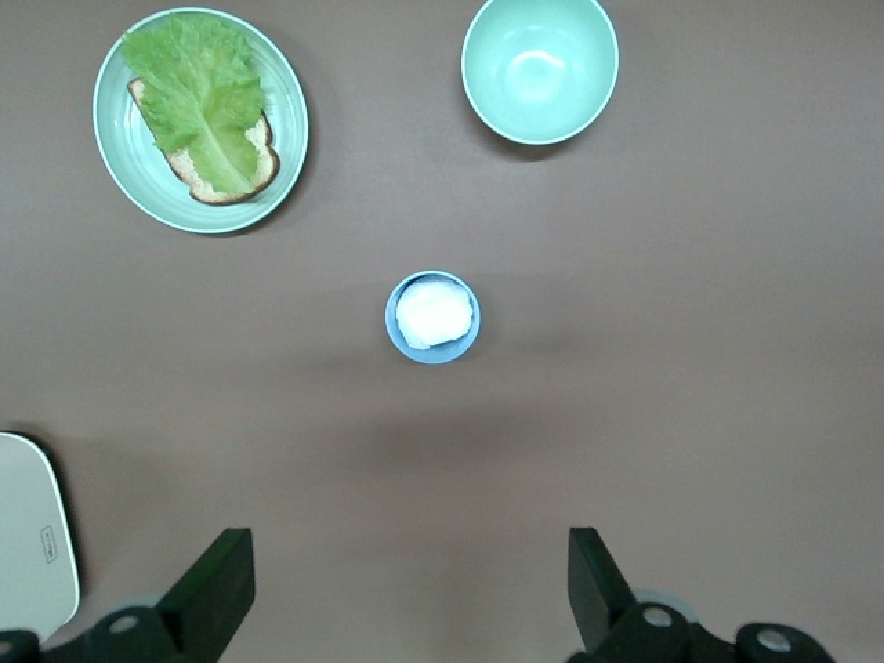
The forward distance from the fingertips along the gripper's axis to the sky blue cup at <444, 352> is 338 mm.
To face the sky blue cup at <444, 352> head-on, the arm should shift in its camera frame up.
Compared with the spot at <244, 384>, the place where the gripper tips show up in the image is lower.
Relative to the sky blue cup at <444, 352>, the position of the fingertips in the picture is lower.
